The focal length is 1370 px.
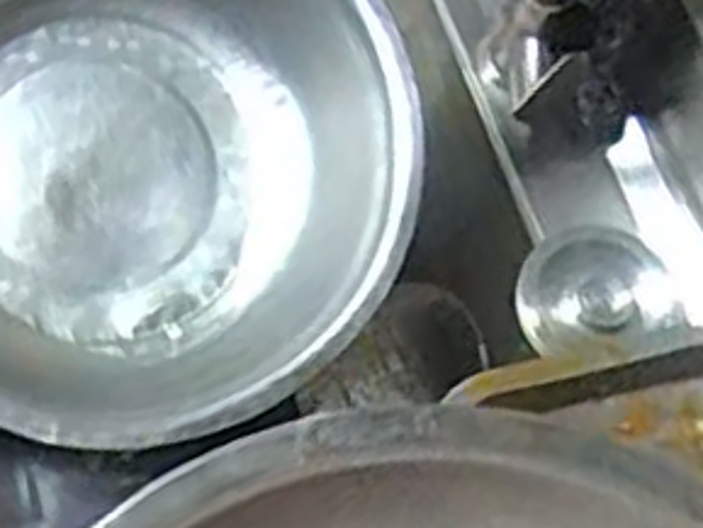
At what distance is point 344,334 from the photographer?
2.462 ft

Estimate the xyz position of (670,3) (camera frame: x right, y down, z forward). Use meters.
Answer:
(0.165, -0.138, 0.763)

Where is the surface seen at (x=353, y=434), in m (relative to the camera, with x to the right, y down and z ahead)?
(0.000, 0.058, 0.477)

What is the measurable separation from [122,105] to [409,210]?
203 millimetres

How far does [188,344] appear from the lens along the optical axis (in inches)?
32.29

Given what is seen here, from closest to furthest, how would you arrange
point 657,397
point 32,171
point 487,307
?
point 657,397 → point 32,171 → point 487,307

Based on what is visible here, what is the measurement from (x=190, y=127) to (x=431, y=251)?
201mm

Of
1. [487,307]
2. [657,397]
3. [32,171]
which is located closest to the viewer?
[657,397]

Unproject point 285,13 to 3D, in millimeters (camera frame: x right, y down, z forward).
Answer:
(-41, -155, 854)

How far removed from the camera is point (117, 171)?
842 mm

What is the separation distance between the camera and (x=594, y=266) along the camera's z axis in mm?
738

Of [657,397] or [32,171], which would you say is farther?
[32,171]

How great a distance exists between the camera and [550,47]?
2.453 feet

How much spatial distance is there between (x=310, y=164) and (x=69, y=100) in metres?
0.155

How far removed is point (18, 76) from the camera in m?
0.837

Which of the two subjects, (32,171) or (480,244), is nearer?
(32,171)

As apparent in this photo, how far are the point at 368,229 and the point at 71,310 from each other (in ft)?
0.604

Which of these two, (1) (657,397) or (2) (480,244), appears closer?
(1) (657,397)

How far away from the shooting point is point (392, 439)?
0.484m

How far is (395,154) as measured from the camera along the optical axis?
2.589 ft

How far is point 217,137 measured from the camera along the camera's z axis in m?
0.861

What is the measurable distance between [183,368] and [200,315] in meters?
0.039

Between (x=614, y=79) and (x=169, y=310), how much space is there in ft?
0.933
